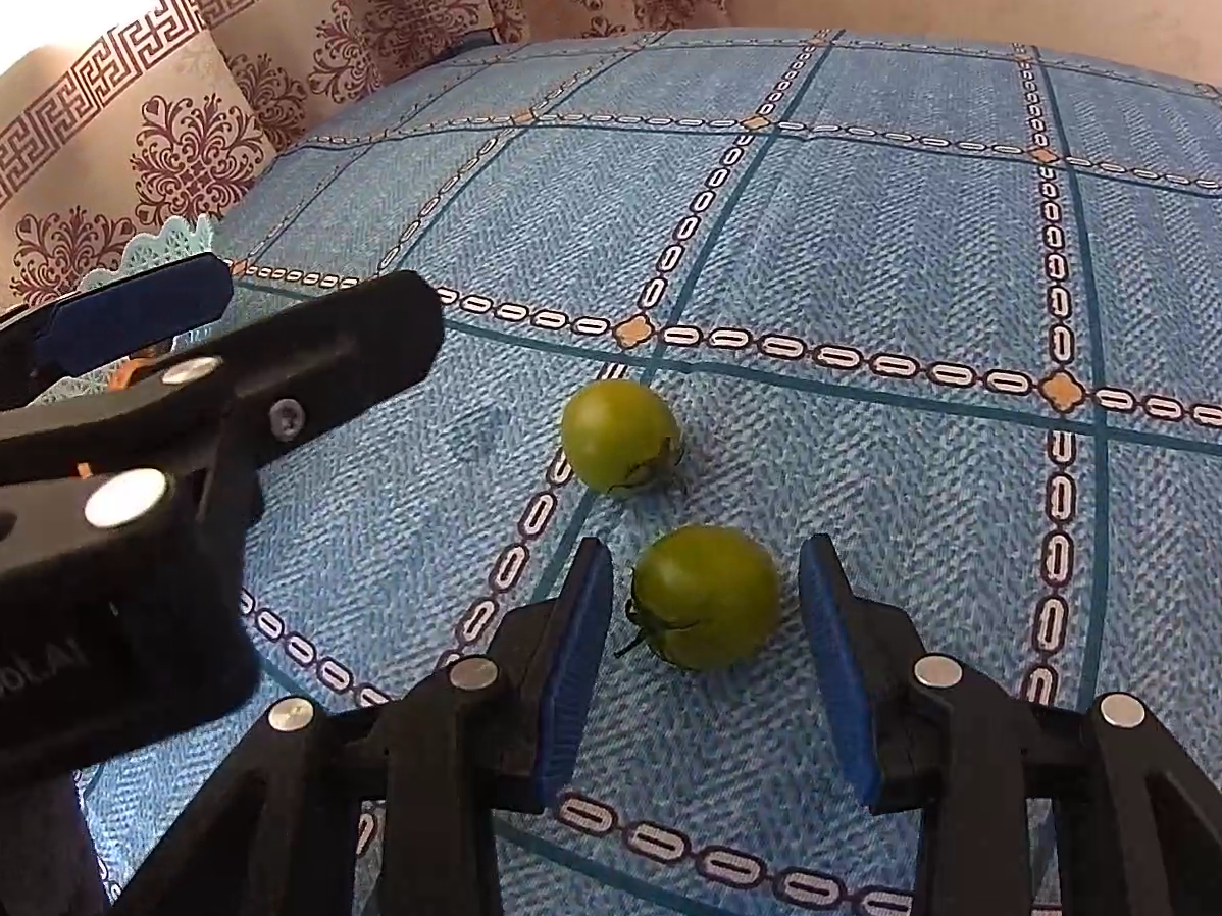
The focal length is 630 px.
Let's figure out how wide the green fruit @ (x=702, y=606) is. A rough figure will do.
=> 3 centimetres
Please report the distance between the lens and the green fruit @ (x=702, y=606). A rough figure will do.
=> 11 centimetres
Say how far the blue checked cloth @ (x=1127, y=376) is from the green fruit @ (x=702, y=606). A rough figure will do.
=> 13 centimetres
